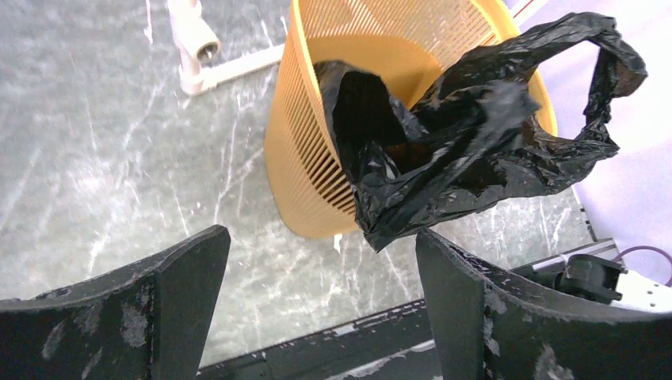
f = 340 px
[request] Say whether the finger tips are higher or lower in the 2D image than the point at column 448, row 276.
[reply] The finger tips are higher in the 2D image.
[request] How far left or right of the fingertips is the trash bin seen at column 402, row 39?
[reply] The left/right gap between the gripper fingers and the trash bin measures 89mm to the right.
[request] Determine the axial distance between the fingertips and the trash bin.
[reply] Along the gripper's pointing direction, the trash bin lies ahead of the fingertips by 349mm.
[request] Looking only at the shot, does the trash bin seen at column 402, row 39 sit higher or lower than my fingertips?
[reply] The trash bin seen at column 402, row 39 is higher in the shot.
